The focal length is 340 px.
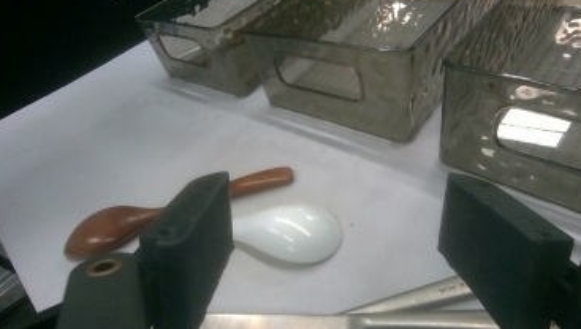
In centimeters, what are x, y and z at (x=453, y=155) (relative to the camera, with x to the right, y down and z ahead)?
(10.6, -0.6, 21.9)

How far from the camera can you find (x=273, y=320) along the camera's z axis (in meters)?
0.173

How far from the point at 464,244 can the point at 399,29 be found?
1.157ft

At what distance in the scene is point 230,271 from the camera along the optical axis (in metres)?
0.218

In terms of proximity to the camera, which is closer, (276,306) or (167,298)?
(167,298)

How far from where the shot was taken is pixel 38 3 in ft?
2.152

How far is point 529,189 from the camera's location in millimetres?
194

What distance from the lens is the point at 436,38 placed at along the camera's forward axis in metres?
0.225

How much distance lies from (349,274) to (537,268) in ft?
0.458

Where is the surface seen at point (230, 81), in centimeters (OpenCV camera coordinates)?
(-6.1, -8.5, 35.6)

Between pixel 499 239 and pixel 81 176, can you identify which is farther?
pixel 81 176

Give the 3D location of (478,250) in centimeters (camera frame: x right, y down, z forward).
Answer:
(4.6, 2.1, 8.0)

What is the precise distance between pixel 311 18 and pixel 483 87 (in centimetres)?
23.7

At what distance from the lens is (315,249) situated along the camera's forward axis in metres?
0.213

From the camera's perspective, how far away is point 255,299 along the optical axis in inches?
7.87

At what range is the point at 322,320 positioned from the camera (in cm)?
16.7

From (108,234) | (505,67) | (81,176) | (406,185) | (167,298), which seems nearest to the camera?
(167,298)

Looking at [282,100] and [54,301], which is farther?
[282,100]

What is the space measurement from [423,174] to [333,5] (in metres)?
0.243

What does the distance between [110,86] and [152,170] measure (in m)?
0.224

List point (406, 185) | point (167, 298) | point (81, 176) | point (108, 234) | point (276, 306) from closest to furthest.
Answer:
point (167, 298) < point (276, 306) < point (406, 185) < point (108, 234) < point (81, 176)

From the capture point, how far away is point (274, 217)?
0.230m

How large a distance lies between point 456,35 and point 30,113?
0.518 metres
